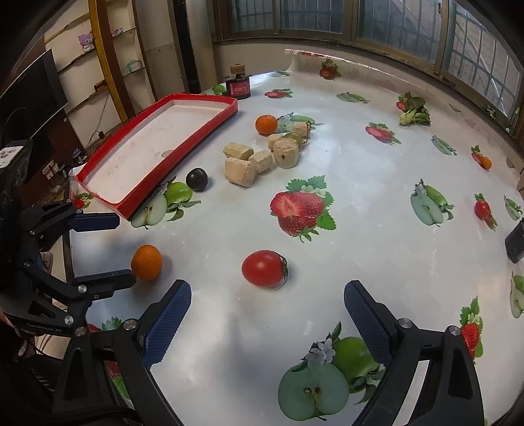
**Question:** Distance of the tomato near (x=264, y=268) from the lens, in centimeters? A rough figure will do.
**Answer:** 15

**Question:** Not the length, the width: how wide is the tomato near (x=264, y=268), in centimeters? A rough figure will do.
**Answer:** 4

